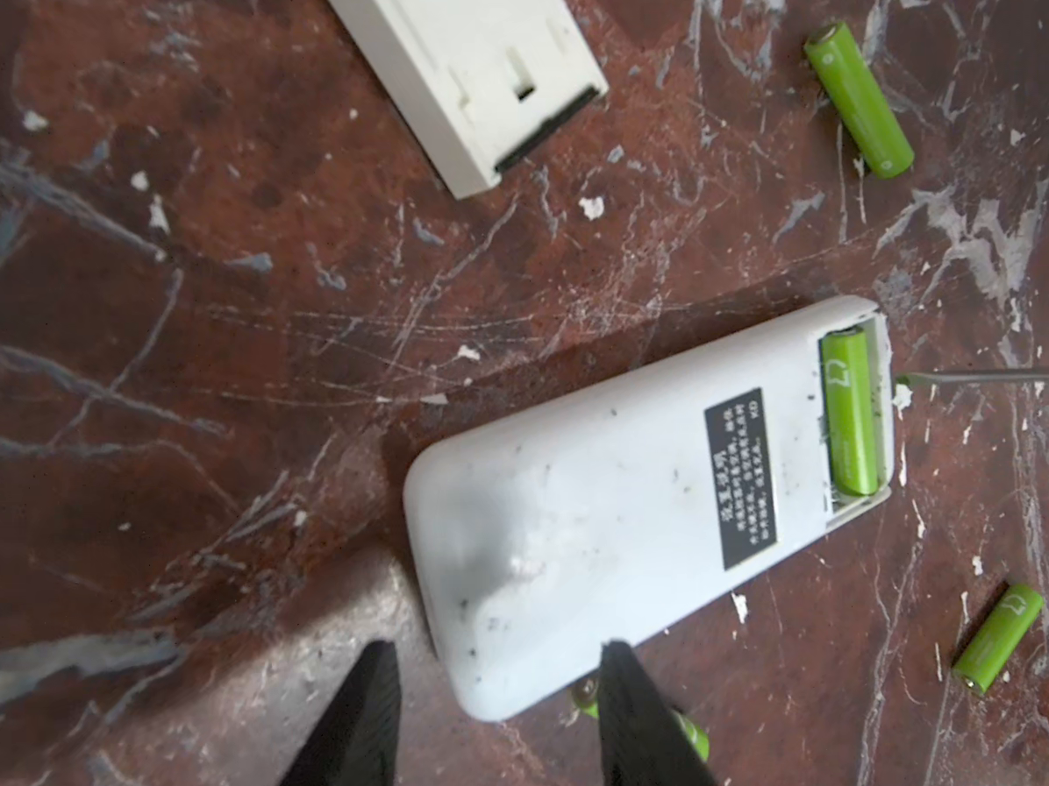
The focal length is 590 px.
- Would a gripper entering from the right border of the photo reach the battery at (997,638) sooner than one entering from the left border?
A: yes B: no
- A
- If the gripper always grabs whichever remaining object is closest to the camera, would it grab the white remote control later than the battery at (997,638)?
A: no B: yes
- A
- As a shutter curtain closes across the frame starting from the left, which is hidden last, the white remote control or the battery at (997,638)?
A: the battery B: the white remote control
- A
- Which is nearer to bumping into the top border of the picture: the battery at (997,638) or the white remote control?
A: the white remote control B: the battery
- A
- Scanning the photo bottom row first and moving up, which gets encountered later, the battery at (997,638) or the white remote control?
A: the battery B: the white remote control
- B
